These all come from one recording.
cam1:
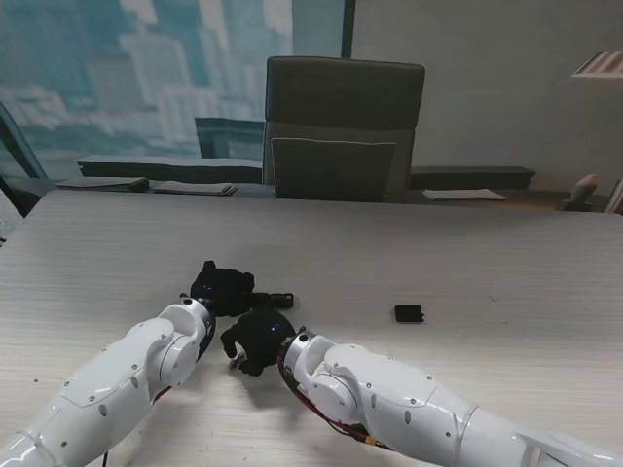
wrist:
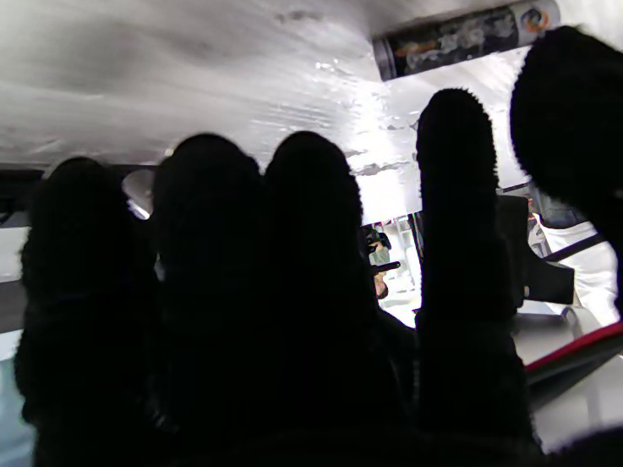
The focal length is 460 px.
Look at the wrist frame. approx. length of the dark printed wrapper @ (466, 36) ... 43 mm
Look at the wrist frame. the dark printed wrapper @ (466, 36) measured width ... 10 mm
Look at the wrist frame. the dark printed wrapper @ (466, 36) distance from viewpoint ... 103 mm
